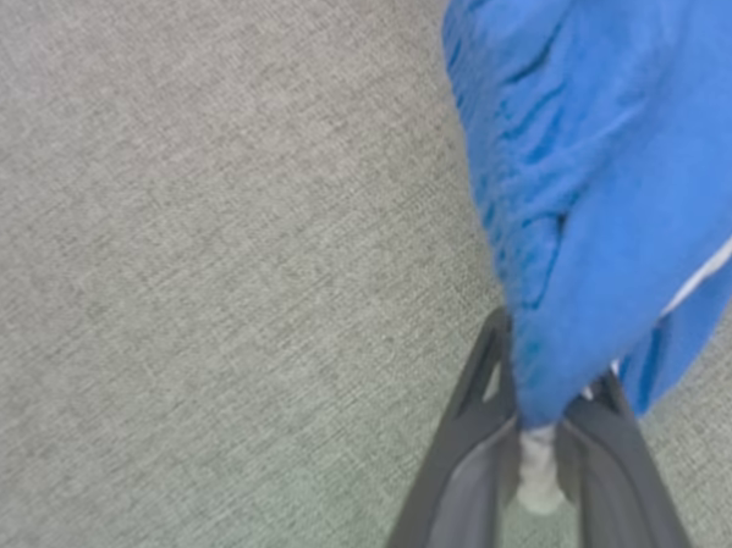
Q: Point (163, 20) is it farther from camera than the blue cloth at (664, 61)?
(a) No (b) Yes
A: (b)
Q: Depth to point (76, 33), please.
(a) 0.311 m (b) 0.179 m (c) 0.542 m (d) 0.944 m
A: (b)
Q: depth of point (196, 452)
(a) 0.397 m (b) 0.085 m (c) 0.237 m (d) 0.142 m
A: (d)
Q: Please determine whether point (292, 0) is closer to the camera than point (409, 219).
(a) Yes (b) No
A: (b)
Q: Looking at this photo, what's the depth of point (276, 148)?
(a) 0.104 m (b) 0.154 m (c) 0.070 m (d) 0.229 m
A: (b)
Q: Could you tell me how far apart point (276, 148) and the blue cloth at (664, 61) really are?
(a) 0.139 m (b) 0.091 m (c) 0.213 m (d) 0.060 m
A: (b)
